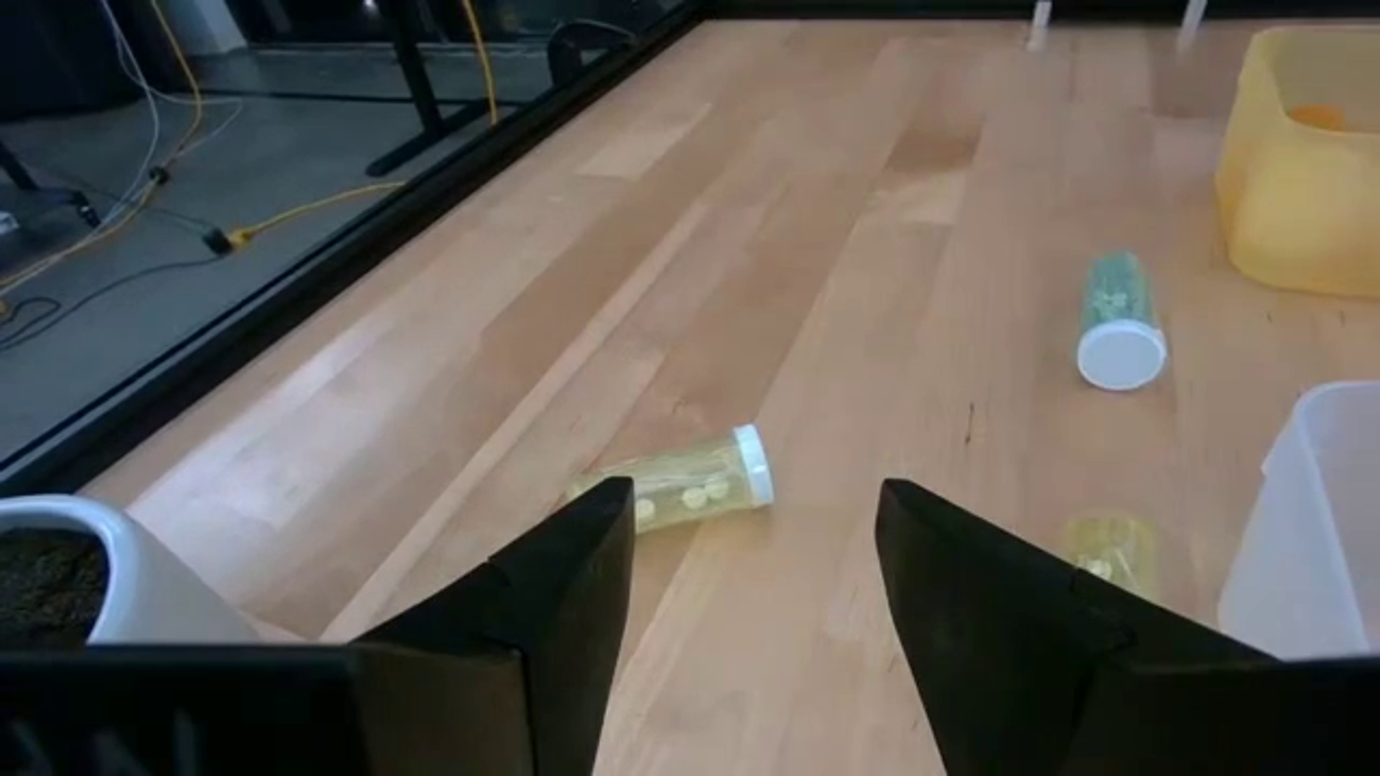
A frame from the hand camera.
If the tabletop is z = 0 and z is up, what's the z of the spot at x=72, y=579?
0.067 metres

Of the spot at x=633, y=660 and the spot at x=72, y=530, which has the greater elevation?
The spot at x=72, y=530

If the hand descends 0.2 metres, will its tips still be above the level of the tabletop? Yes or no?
No

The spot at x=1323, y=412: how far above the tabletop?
0.067 metres

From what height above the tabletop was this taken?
0.187 metres

